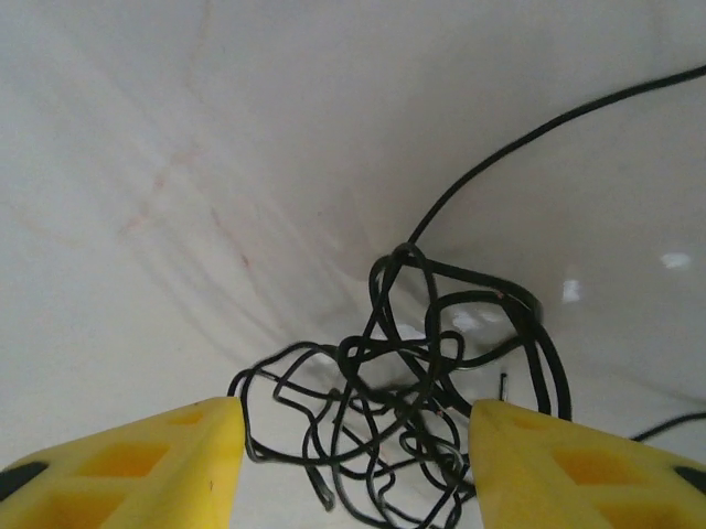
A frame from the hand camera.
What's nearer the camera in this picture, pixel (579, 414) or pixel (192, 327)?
pixel (579, 414)
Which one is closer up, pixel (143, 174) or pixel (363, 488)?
pixel (143, 174)
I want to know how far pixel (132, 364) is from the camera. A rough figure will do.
around 160 millimetres
